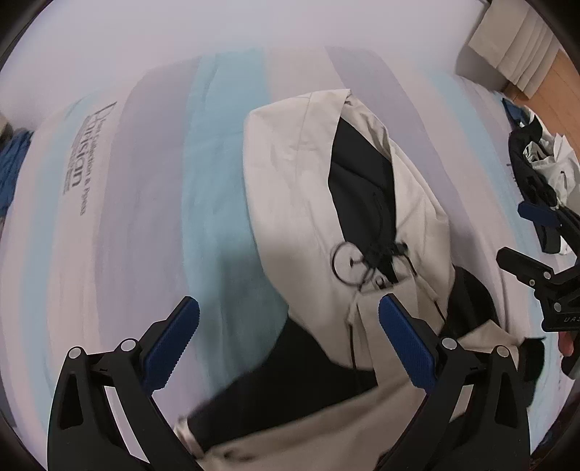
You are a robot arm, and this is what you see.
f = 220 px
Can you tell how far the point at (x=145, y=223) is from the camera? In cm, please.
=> approximately 24.7 cm
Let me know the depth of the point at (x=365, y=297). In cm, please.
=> approximately 20.3 cm
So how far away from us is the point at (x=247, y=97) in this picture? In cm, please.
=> approximately 32.5 cm
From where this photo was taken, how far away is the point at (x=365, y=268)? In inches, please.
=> approximately 8.9 in
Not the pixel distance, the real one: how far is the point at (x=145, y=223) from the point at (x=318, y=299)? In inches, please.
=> approximately 9.0 in
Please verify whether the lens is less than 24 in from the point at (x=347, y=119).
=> yes
